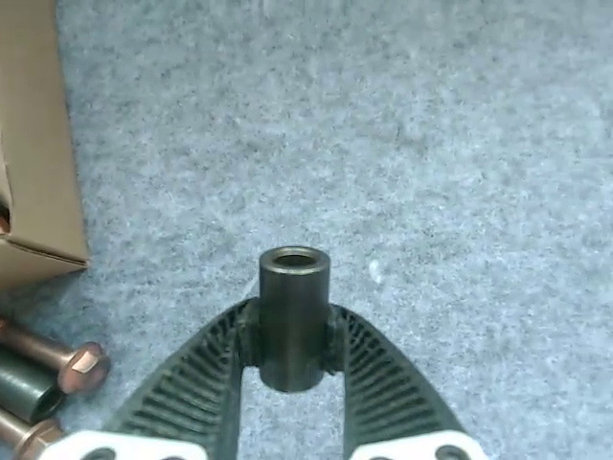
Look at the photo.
Q1. Please estimate how far point (296, 53) lies from point (517, 286). Answer in mm.
A1. 146 mm

Q2. Please estimate how far point (49, 438) lies from point (143, 247). Answer in mm.
A2. 80 mm

Q3. Please estimate how far point (165, 91) lies from point (76, 153). Answer in mm.
A3. 51 mm

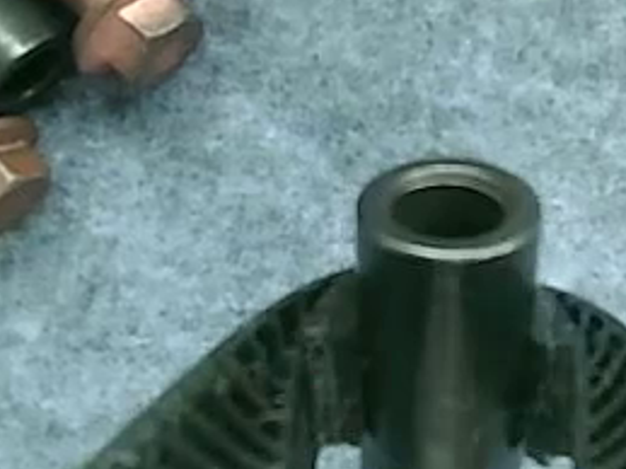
Q4. Please estimate how far point (177, 433) lies from point (610, 431). Answer in mm.
A4. 39 mm

Q5. Please estimate how far point (247, 61) lies from point (537, 172). Answer in mm.
A5. 48 mm

Q6. Please estimate how far point (334, 59) lies from point (438, 54). Answer in mm.
A6. 16 mm

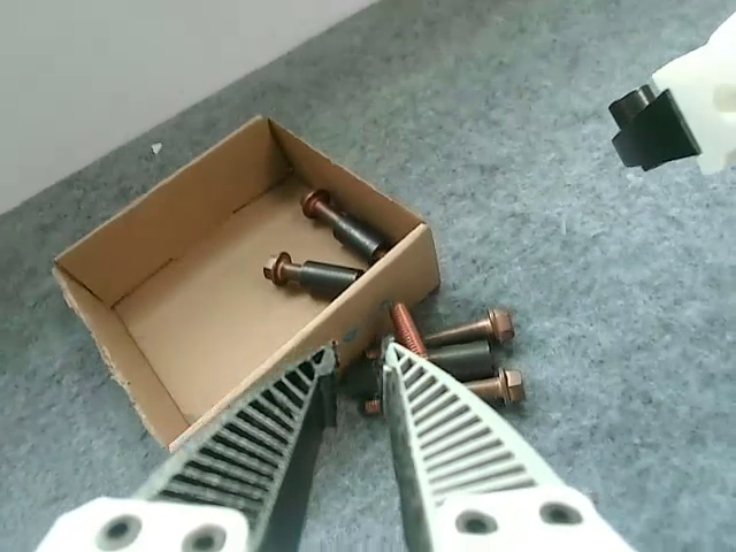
Q7. Please estimate how far point (466, 473) lies from point (464, 54). Answer in mm.
A7. 379 mm

Q8. Please estimate how far point (652, 331) lies from point (274, 457). Answer in mm.
A8. 213 mm

Q9. Please estimate how far point (539, 372) lies from point (726, 53). Answer in mm.
A9. 146 mm

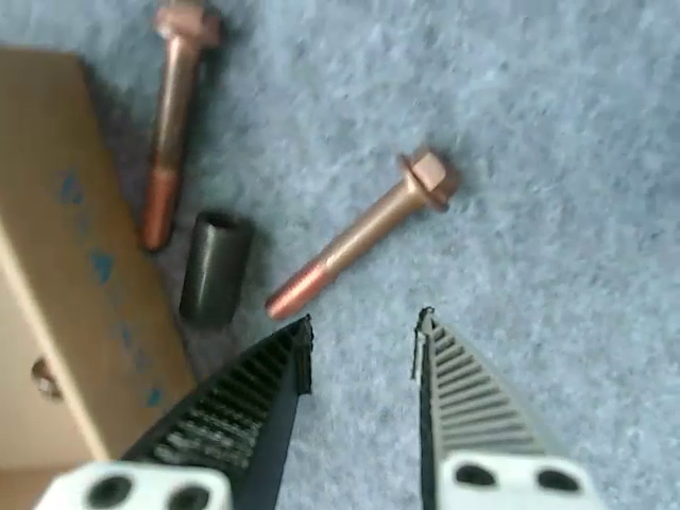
Q10. Please estimate how far point (86, 98) lies from point (320, 259). Answer in mm.
A10. 87 mm

Q11. Please estimate how far point (608, 393) lies from point (84, 371). Answer in mm.
A11. 160 mm

Q12. Please estimate how far point (292, 157) lies from point (520, 225). Answer in mm.
A12. 71 mm

